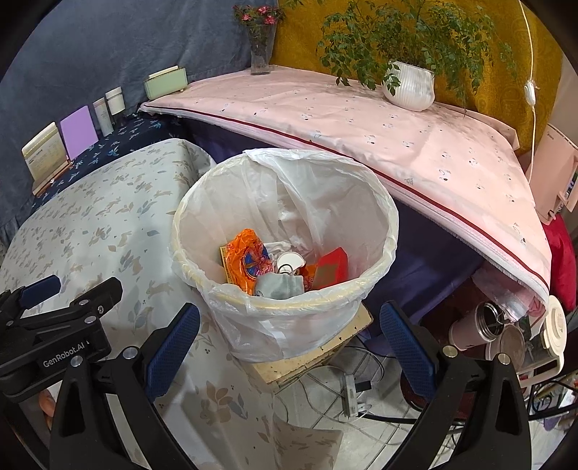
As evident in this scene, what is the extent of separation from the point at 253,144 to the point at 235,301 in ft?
1.733

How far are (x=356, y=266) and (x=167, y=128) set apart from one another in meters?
0.755

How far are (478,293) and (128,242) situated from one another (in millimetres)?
615

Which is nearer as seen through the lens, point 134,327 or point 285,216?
point 134,327

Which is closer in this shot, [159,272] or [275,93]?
[159,272]

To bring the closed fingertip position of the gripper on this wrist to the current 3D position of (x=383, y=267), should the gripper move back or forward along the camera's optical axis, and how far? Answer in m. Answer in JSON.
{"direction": "forward", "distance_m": 0.035}

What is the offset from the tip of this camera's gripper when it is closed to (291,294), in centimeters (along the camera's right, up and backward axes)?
(0.0, -3.2, -16.6)

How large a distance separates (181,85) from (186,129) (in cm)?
23.5

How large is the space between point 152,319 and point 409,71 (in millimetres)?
666

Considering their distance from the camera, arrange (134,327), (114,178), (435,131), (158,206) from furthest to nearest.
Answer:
1. (435,131)
2. (114,178)
3. (158,206)
4. (134,327)

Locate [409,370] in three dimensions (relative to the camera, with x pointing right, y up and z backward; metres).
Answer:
(0.047, -0.051, -0.069)

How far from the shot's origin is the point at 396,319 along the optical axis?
8.7 centimetres

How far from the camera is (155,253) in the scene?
189 mm

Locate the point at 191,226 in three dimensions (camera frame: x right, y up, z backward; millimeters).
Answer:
(-111, 18, -233)

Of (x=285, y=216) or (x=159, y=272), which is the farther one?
(x=285, y=216)

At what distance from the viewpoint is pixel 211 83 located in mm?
721

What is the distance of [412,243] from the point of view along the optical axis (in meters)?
0.430

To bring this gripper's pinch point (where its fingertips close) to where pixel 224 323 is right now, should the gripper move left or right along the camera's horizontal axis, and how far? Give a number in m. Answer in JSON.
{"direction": "left", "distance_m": 0.060}

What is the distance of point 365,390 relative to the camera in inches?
25.39

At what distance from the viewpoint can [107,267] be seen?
0.184 meters

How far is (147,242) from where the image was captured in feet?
0.657

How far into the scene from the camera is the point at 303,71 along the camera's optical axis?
82.5 centimetres

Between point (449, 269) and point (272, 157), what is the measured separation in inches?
16.30

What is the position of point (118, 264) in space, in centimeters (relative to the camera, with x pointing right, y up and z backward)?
(-18.3, -2.2, -18.6)

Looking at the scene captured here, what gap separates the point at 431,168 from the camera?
0.242m

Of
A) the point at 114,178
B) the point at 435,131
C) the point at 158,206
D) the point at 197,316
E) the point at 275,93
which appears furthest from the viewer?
the point at 275,93

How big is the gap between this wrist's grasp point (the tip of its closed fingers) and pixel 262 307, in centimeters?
2.9
